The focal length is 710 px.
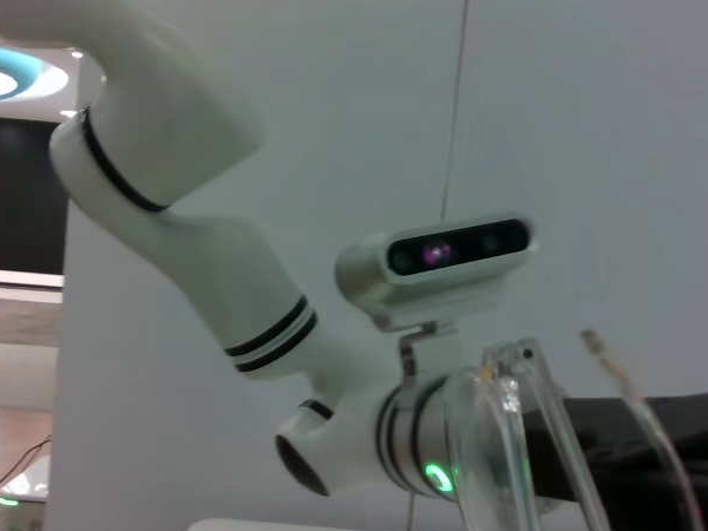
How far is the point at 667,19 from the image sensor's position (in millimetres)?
706

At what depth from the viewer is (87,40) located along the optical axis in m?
0.35

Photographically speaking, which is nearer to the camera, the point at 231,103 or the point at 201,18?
the point at 231,103

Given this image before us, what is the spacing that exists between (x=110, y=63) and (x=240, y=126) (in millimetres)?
70

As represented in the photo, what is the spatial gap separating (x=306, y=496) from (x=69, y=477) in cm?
25.5

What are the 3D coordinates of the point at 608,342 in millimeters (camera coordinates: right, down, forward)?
(259, 79, 734)

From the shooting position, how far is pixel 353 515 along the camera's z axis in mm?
754

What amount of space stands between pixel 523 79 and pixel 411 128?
12.1 cm

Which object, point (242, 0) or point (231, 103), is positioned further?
point (242, 0)

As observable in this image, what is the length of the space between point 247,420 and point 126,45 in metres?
0.48

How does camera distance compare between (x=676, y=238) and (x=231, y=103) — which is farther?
(x=676, y=238)

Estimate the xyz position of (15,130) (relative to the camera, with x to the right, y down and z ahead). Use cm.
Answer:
(-211.5, -84.6, 451.6)

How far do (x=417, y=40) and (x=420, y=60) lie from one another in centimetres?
2.0

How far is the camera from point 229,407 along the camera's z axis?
2.476ft

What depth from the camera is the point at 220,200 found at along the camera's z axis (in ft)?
2.43

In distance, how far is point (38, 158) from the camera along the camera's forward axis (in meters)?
4.51

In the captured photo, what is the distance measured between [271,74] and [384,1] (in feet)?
0.44

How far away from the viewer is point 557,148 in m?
0.72

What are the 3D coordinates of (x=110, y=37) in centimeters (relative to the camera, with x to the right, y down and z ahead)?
(-11.8, -11.1, 35.0)

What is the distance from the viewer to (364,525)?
753 mm

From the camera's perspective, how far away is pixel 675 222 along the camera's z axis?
724 millimetres
